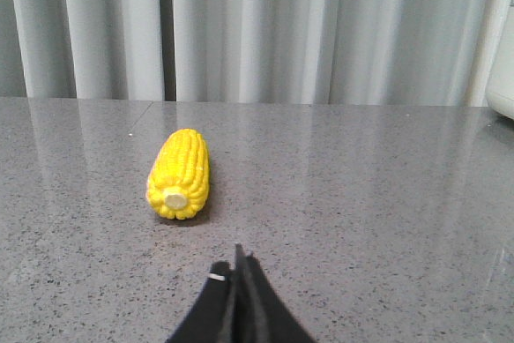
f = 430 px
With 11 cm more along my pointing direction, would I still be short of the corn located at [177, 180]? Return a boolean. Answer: true
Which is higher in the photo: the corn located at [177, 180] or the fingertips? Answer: the corn located at [177, 180]
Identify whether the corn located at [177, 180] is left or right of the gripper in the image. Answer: left
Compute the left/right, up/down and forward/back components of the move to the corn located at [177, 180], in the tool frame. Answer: 4.5 cm left, 5.2 cm down and 21.7 cm forward
